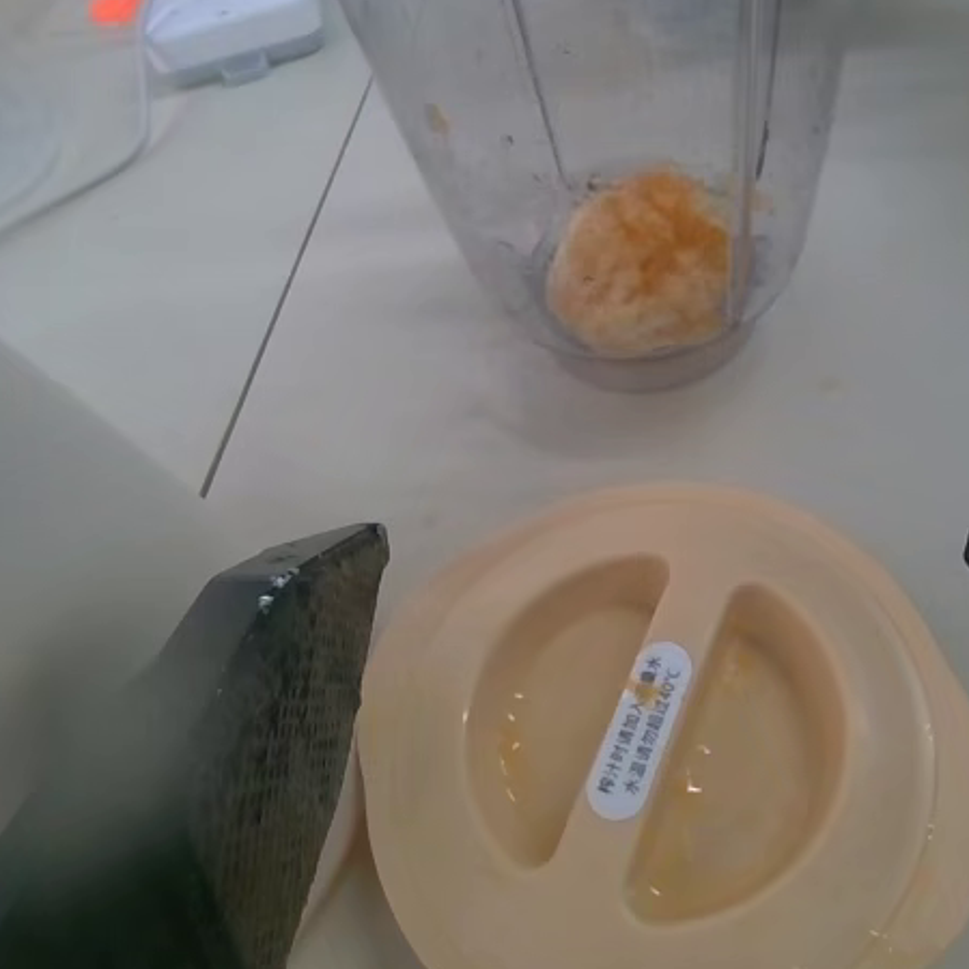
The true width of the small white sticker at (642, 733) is 1.2 cm.
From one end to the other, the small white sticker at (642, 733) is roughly 3.8 cm.
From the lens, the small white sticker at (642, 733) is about 17.0 cm away.
